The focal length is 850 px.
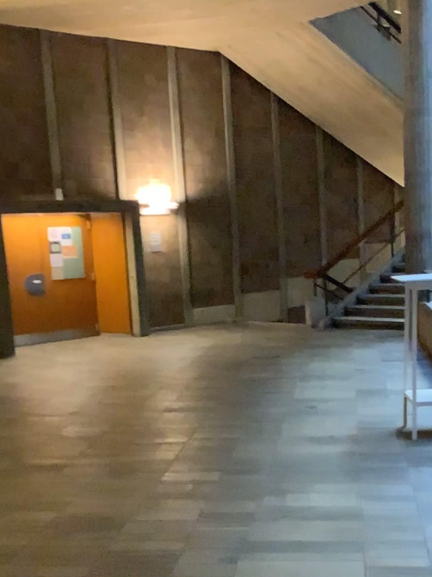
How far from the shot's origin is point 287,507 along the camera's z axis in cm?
472

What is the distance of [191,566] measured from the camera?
3.93 meters

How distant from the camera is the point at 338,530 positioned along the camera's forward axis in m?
4.30

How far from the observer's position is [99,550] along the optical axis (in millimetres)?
4196
